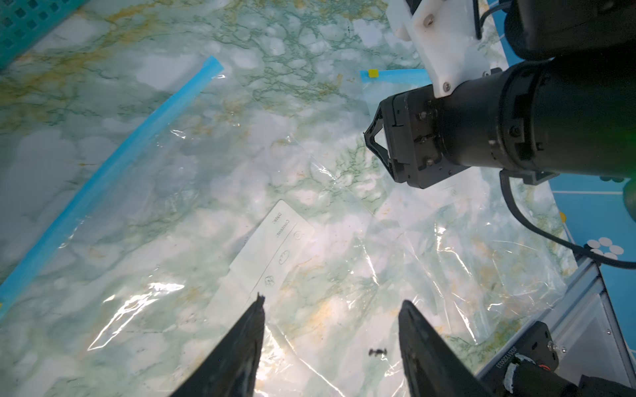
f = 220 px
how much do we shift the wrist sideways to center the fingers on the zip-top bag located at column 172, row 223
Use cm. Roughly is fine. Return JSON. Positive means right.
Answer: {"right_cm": -15}
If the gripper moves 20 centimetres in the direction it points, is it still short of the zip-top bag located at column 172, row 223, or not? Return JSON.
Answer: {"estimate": false}
